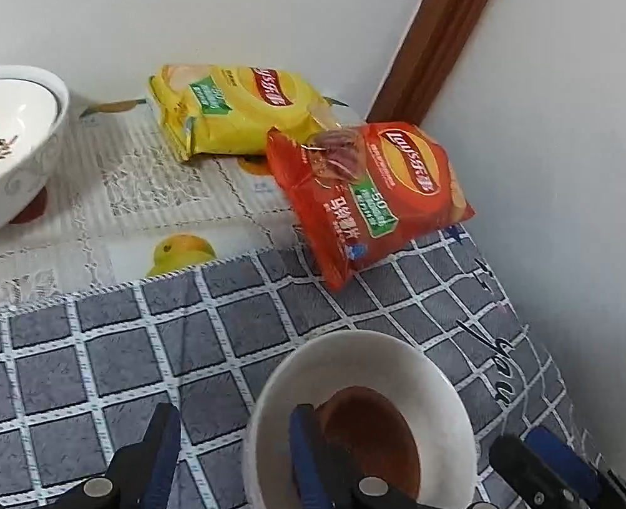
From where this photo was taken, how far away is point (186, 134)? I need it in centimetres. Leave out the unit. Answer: 27.1
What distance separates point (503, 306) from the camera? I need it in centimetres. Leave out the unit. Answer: 35.3
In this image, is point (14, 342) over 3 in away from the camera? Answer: Yes
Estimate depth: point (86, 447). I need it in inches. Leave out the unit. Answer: 5.8
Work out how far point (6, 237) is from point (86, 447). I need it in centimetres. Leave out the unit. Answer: 15.5
